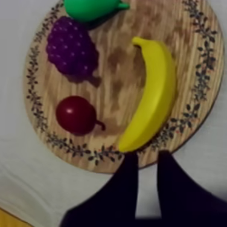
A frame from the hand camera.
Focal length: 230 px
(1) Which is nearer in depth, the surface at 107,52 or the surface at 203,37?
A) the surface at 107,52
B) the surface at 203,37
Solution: B) the surface at 203,37
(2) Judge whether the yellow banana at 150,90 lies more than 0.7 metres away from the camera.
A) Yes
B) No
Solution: B) No
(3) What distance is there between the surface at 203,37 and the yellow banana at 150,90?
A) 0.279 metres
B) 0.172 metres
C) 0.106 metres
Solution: C) 0.106 metres
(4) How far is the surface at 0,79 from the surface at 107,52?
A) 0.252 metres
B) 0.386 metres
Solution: A) 0.252 metres
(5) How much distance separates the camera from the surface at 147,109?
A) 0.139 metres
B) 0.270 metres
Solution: B) 0.270 metres
